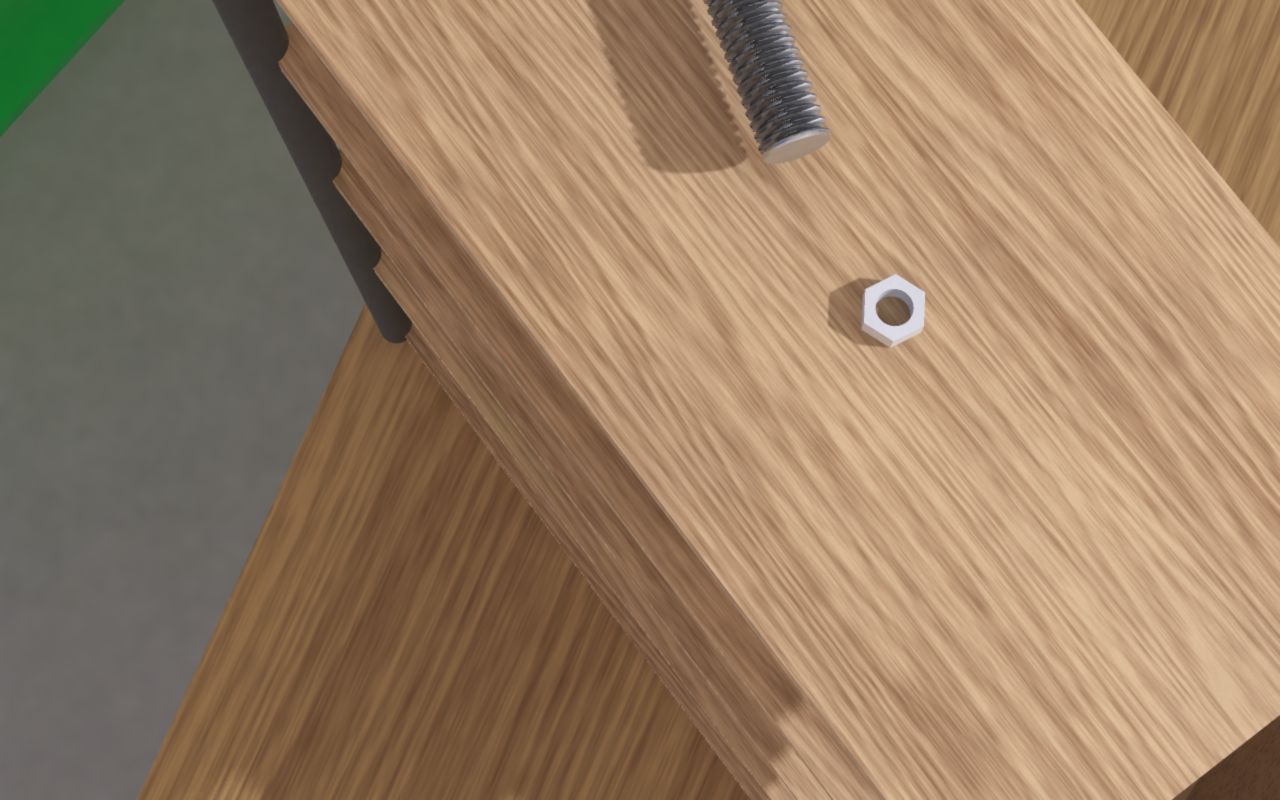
[request] Work out how far the nut seen at (x=898, y=291) is from the camera's viewpoint.
[reply] about 64.2 cm
[request] I want the one farther from the camera, the surface at (x=707, y=730) or the surface at (x=938, y=738).
[reply] the surface at (x=707, y=730)
[request] What's the as-the-crow-flies distance from the surface at (x=508, y=457) to the nut seen at (x=898, y=291)?
[reply] about 59.3 cm
[request] Estimate how far from the lens the surface at (x=508, y=457) is.
[reply] about 121.6 cm
[request] Along the viewing direction, how far away is the surface at (x=393, y=152)?
[reply] about 66.1 cm
